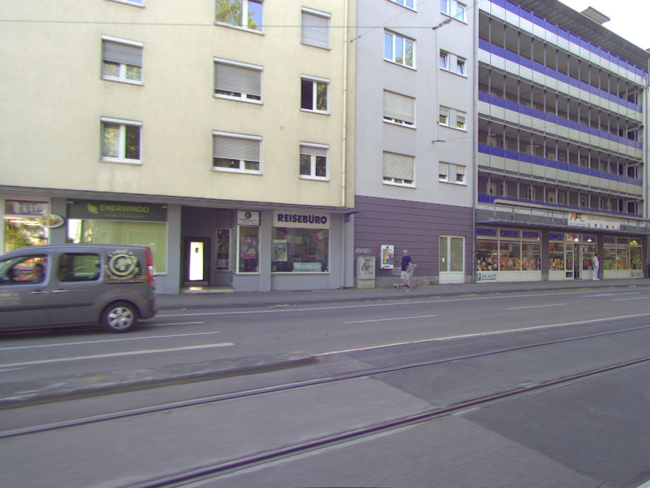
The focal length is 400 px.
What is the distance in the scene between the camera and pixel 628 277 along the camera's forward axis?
82.3 ft

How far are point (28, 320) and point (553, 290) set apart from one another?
18.7 meters

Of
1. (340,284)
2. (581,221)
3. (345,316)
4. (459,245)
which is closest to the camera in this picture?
(345,316)

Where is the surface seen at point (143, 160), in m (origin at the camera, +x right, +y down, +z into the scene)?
(-6.46, -2.88, 14.67)

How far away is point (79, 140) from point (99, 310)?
27.3 feet

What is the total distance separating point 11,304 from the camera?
7668mm

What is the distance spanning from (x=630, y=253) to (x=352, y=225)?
26.2 meters

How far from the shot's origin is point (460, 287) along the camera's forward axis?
57.7 feet

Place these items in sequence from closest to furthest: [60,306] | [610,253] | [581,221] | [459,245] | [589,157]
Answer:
1. [60,306]
2. [459,245]
3. [581,221]
4. [610,253]
5. [589,157]

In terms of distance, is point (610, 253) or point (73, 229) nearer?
point (73, 229)

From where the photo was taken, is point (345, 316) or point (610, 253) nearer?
point (345, 316)

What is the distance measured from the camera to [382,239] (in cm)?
1819

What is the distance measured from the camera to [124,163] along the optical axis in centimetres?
1445

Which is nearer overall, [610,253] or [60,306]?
[60,306]

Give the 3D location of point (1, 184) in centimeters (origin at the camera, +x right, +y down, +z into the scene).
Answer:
(-931, -165, 1209)

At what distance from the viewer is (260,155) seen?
1609 centimetres

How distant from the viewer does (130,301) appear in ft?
27.6

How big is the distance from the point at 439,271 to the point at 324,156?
8.23 m

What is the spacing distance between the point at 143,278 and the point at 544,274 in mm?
23362

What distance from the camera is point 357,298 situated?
47.2 feet

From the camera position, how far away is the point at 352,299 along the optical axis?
46.5 ft

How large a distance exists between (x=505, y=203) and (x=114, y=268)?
2049 cm

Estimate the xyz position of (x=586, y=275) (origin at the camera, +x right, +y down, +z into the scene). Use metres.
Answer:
(17.72, 2.08, 26.24)
